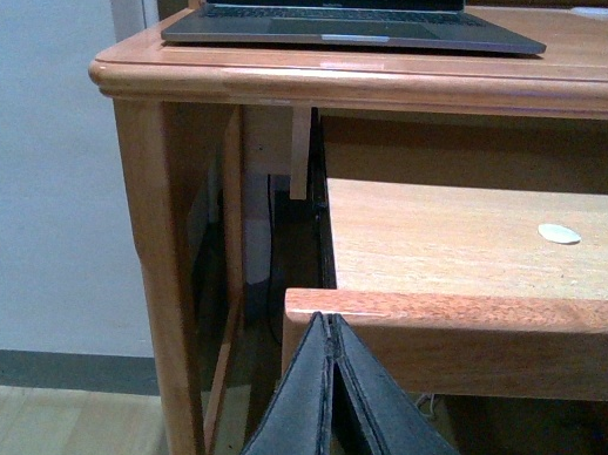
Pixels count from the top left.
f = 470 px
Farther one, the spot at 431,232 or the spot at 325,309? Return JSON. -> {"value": "spot at 431,232"}
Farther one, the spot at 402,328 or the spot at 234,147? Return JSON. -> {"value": "spot at 234,147"}
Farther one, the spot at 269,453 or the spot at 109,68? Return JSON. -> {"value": "spot at 109,68"}
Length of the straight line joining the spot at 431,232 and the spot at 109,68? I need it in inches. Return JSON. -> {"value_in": 9.2}
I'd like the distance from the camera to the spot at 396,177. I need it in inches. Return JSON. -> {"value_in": 14.1}
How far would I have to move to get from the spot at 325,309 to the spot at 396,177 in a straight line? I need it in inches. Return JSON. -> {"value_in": 7.3}
